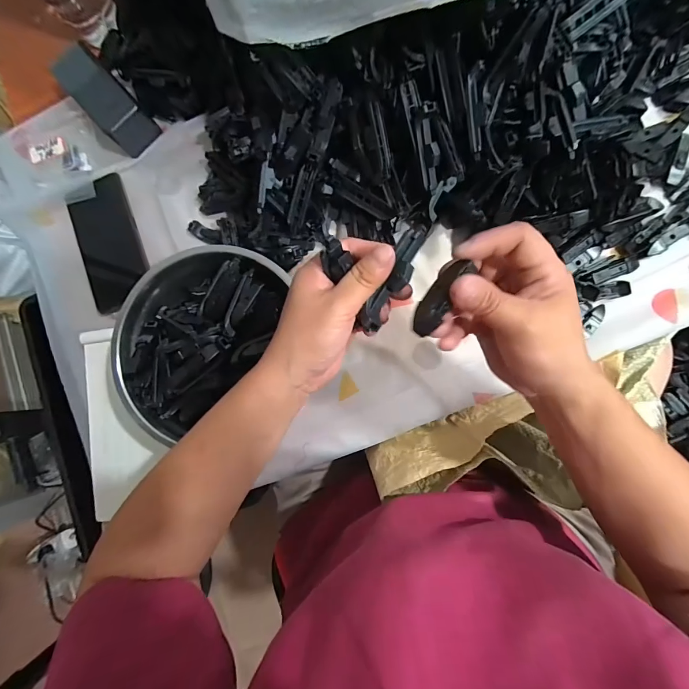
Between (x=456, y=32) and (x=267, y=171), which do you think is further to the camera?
(x=267, y=171)

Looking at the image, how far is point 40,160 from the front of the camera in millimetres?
433

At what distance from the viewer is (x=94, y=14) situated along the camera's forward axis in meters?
0.43

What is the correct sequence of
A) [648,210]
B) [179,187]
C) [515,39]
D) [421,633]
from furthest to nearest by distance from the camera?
1. [179,187]
2. [648,210]
3. [515,39]
4. [421,633]

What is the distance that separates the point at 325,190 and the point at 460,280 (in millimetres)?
230

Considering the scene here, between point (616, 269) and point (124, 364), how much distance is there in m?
0.51

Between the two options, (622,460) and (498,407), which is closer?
(622,460)

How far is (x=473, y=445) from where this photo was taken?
0.34 m

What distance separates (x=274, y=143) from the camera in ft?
1.15

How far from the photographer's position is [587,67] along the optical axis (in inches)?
13.01

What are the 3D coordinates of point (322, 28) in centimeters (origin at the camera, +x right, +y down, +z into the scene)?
(-1.6, -24.0, 26.1)

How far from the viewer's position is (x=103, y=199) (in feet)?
1.39

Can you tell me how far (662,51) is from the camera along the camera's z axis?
13.68 inches

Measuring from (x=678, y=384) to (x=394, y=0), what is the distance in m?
0.81

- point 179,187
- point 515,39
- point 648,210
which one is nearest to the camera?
point 515,39

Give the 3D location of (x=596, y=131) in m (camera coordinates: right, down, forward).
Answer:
(0.246, -0.208, 0.336)

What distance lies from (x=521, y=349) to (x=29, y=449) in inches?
47.45

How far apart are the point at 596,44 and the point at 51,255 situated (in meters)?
0.65

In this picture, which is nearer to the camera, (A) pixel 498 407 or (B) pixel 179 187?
(A) pixel 498 407

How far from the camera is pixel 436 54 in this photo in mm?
302

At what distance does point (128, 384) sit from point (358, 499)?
0.885 ft

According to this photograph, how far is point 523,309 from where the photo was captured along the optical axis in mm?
201

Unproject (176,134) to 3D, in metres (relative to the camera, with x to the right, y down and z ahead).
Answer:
(-0.214, -0.268, 0.439)
